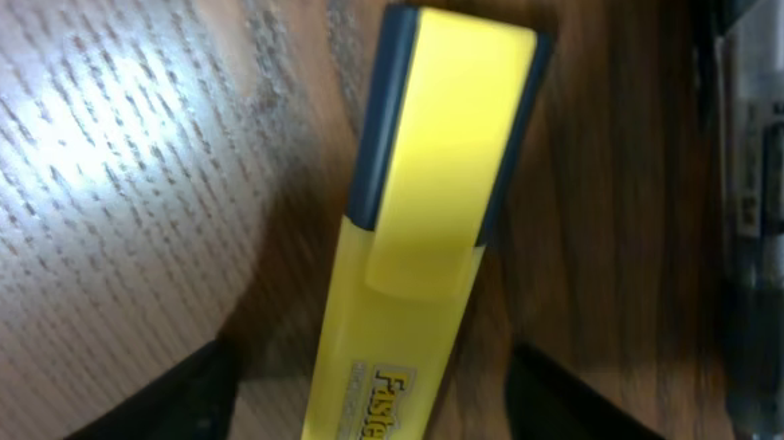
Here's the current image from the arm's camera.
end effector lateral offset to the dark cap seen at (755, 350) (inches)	right by 3.1
